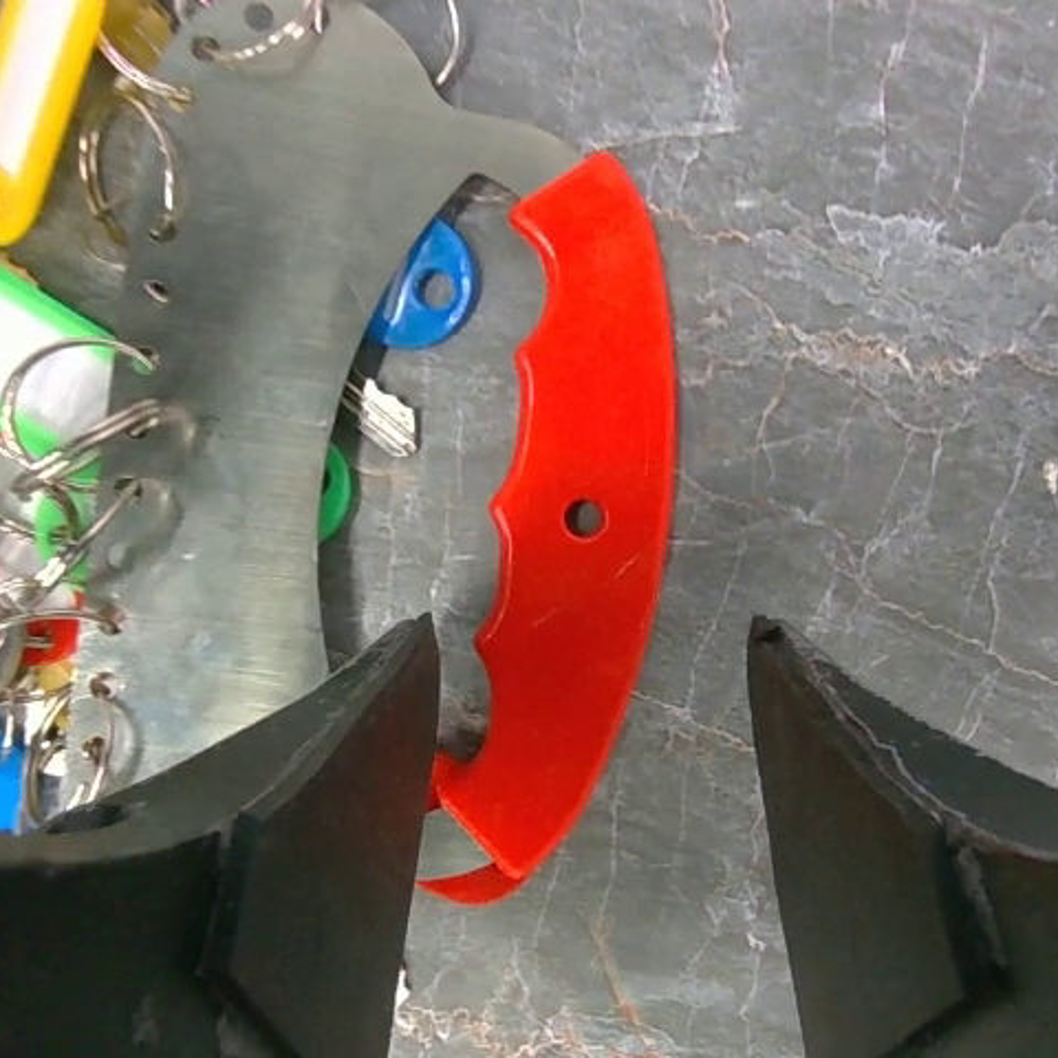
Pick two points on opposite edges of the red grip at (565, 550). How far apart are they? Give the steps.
True size ≈ 11.9 cm
Endpoints: (520, 883), (619, 165)
Size in the image = √((619 − 520)² + (883 − 165)²) = 725 px
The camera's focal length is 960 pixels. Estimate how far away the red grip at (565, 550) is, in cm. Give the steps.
Distance = focal length × true size / size in the image = 960 × 11.9 / 725 = 15.8 cm
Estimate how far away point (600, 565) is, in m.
0.15
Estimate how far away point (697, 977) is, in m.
0.17
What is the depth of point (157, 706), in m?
0.15
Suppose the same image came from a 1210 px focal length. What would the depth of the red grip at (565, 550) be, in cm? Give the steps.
Distance = focal length × true size / size in the image = 1210 × 11.9 / 725 = 19.9 cm
